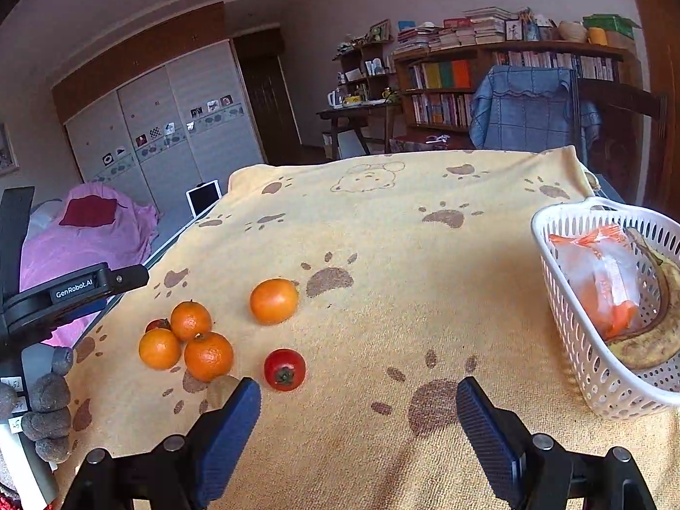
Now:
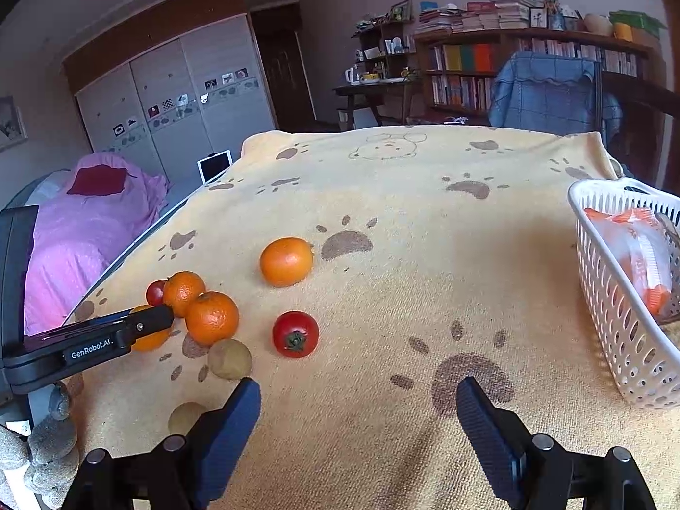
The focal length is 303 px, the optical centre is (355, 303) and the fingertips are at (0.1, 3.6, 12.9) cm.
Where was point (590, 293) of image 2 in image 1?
[556, 316]
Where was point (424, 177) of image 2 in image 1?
[402, 208]
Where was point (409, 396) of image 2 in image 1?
[388, 421]
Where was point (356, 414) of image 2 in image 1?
[341, 439]
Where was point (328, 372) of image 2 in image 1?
[316, 402]
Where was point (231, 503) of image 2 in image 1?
out of view
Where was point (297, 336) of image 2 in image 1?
[286, 372]
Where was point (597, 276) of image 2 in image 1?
[558, 301]
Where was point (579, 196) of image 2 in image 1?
[544, 223]
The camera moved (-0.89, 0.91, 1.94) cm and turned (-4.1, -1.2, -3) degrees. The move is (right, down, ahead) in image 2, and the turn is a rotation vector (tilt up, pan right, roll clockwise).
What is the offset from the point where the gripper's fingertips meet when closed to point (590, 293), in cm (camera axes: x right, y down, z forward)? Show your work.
In image 1: (556, 316)
Lens distortion: too large to triangulate
Depth ~ 13.8 cm
Right of the camera ~ 13.8 cm
Down from the camera ~ -0.5 cm
Offset = (right, down, depth) - fingertips = (13.8, -0.5, 13.8) - (0.1, 3.6, 12.9) = (13.7, -4.1, 0.9) cm
Would the fingertips close on that exact spot? no
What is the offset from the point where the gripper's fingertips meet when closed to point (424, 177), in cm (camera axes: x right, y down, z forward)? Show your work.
In image 1: (402, 208)
Lens distortion: too large to triangulate
Depth ~ 31.5 cm
Right of the camera ~ 7.8 cm
Down from the camera ~ -14.2 cm
Offset = (right, down, depth) - fingertips = (7.8, -14.2, 31.5) - (0.1, 3.6, 12.9) = (7.7, -17.8, 18.6) cm
Would the fingertips close on that exact spot? no
